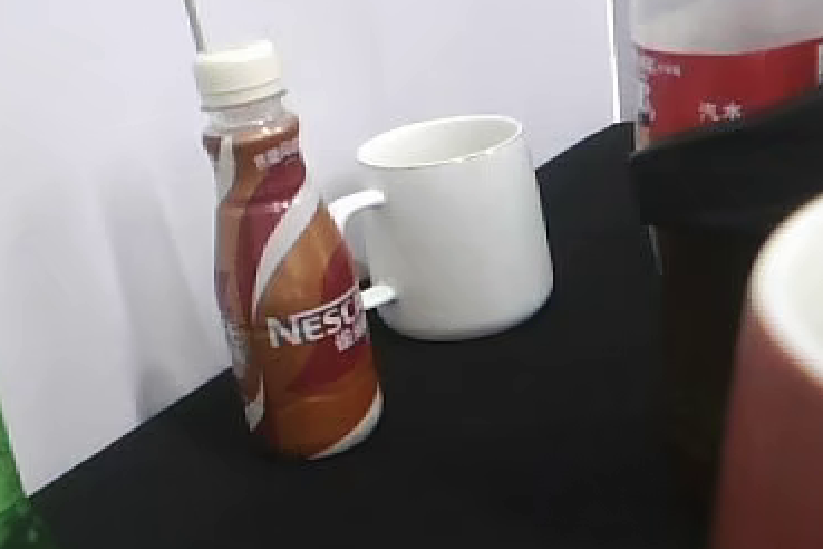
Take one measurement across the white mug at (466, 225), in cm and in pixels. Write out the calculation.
True size ≈ 8.4 cm
Edge pixels: (367, 246), (540, 211)
Apparent size = √((540 - 367)² + (246 - 211)²) = 177 px
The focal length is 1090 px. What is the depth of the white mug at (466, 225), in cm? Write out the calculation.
Depth = focal length × true size / apparent size = 1090 × 8.4 / 177 = 51.7 cm
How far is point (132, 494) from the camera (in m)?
0.436
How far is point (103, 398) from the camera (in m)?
0.481
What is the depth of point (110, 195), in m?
0.473
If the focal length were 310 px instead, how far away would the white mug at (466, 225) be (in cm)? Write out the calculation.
Depth = focal length × true size / apparent size = 310 × 8.4 / 177 = 14.7 cm
